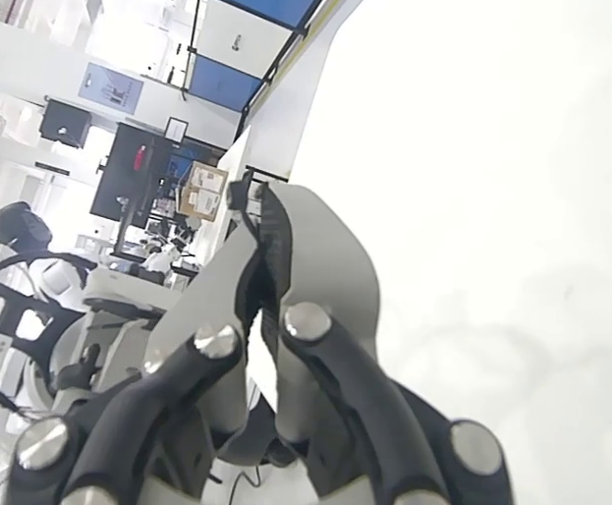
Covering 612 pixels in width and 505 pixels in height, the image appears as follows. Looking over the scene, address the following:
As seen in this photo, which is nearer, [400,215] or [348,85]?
[400,215]

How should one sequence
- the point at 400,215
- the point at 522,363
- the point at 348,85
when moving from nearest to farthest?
the point at 522,363 < the point at 400,215 < the point at 348,85

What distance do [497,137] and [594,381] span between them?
16.1 cm

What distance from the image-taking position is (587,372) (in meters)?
0.199

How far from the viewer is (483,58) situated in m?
0.328

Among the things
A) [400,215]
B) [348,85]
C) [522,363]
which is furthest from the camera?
[348,85]

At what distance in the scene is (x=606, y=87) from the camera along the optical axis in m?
0.227

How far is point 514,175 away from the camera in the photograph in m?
0.271

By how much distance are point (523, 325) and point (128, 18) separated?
729.1 cm

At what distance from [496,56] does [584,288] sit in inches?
7.36

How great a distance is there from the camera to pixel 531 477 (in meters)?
0.209

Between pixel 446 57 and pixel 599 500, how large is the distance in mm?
324

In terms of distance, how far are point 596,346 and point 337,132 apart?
442 millimetres

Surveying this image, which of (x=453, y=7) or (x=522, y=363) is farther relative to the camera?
(x=453, y=7)

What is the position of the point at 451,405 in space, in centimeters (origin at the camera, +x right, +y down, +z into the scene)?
(8.3, 8.5, 26.7)

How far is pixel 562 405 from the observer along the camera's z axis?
205 mm

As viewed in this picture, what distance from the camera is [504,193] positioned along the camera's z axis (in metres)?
0.275

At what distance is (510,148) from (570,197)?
2.46 inches

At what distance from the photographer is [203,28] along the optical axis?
412.9 cm

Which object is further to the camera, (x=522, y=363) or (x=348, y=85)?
(x=348, y=85)

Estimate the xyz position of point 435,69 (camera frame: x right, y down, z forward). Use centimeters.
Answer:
(11.5, -16.4, 38.8)

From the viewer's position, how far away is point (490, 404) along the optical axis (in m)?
0.241

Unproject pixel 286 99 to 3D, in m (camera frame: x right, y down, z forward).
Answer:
(-0.158, -1.406, 3.904)
